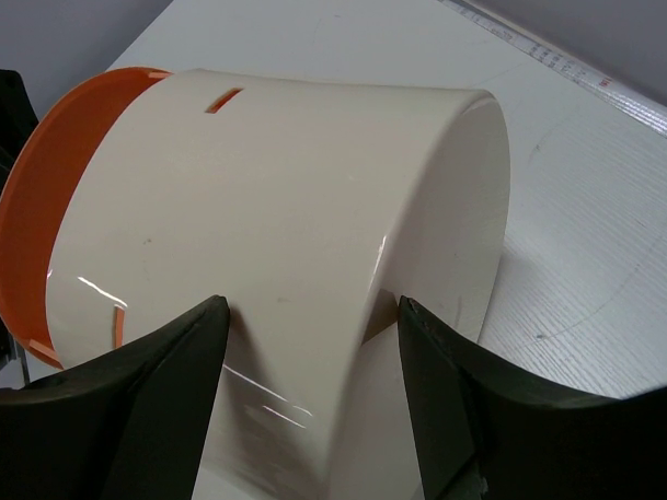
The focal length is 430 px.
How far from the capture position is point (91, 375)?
0.079 m

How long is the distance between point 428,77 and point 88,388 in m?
0.459

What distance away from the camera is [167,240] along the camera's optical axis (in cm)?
17.2

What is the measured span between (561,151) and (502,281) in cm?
12.7

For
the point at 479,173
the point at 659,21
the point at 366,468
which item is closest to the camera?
the point at 366,468

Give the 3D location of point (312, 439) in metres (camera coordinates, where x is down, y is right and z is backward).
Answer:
(0.060, -0.007, -0.134)

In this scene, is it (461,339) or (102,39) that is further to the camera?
(102,39)

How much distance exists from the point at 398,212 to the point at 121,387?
0.091 meters

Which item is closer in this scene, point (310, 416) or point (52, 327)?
point (310, 416)

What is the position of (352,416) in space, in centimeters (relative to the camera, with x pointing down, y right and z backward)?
(5.4, 0.6, -13.8)

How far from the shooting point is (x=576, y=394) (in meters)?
0.070

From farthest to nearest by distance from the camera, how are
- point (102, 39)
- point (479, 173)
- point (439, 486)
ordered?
point (102, 39)
point (479, 173)
point (439, 486)

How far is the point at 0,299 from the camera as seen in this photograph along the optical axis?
235mm

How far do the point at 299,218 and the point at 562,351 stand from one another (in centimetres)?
26.5

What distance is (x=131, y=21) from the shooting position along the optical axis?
75.8 centimetres

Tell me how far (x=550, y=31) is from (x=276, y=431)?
44.8cm

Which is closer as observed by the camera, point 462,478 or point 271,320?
point 462,478

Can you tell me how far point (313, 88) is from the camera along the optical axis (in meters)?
0.195

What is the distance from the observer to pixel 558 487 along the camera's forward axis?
54mm

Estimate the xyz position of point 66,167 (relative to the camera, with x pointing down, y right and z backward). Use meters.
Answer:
(-0.048, -0.155, -0.247)

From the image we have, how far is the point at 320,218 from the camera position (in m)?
0.145

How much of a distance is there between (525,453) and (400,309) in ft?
0.296

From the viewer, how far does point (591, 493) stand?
47 millimetres
